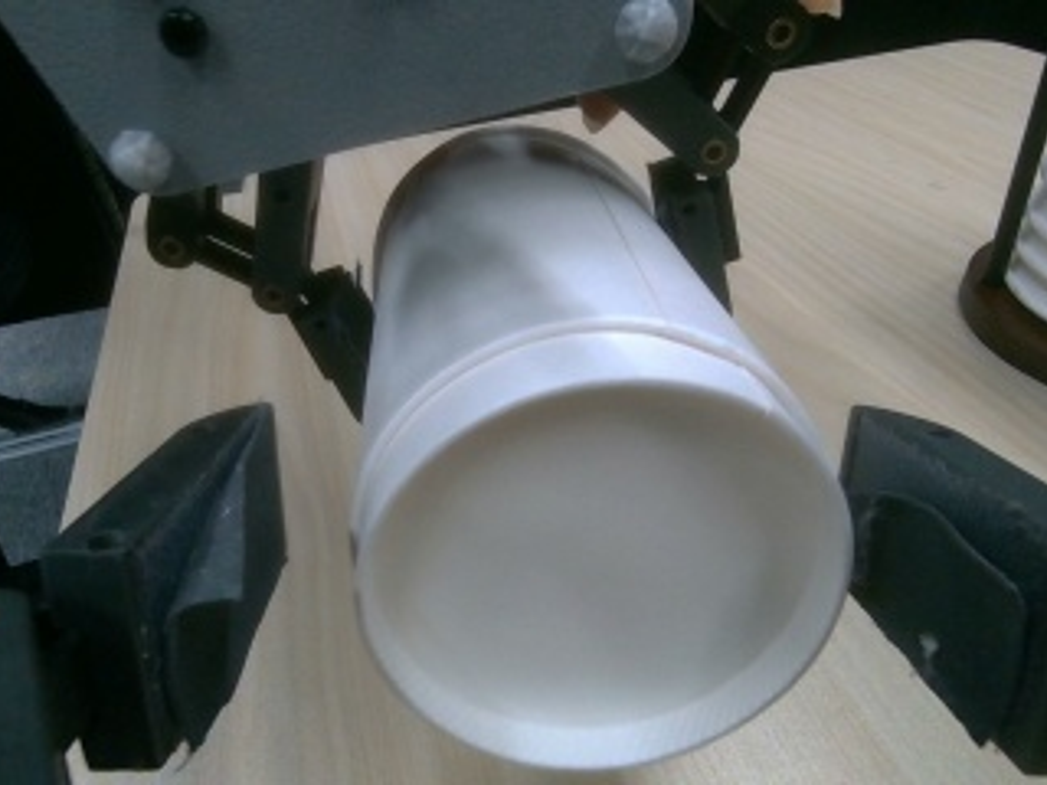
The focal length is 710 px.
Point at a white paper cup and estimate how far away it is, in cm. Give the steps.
Location: (603, 528)
Edge pixels: (368, 449), (816, 449)
Size in the image = 816 - 368 = 448 px
Real size ≈ 4.8 cm
Distance = focal length × real size / size in the image = 710 × 4.8 / 448 = 7.6 cm
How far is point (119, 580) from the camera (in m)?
0.061
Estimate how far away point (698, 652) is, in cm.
8.9
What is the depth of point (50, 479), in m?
1.124
